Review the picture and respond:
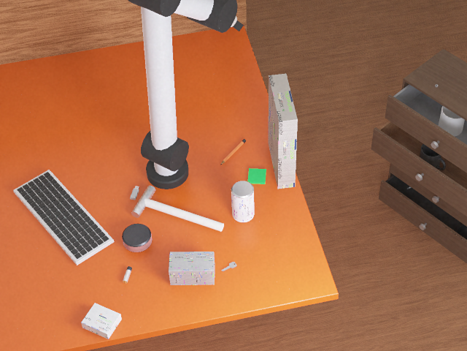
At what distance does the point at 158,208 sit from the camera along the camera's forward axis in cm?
277.5

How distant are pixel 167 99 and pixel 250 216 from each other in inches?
16.84

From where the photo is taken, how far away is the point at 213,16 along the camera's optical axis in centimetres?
252.0

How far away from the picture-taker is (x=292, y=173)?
2791 millimetres

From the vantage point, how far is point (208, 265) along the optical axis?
257.2 centimetres

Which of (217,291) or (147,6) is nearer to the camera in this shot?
(147,6)

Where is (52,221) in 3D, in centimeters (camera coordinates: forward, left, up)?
(276.1, 54.0, -13.6)

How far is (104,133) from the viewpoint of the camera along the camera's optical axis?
3.009m

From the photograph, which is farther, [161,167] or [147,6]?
[161,167]

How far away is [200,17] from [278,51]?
1.995m

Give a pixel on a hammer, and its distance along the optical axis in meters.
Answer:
[172,210], 2.762 meters

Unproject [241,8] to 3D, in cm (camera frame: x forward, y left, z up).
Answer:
(328.6, -2.7, 59.1)

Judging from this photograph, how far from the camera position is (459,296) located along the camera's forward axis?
3.550 meters

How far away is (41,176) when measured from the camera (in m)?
2.873

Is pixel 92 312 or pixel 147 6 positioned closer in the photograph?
pixel 147 6

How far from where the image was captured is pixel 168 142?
8.975 ft

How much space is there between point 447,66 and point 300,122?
88.9 centimetres

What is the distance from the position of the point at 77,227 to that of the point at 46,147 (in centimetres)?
36.6
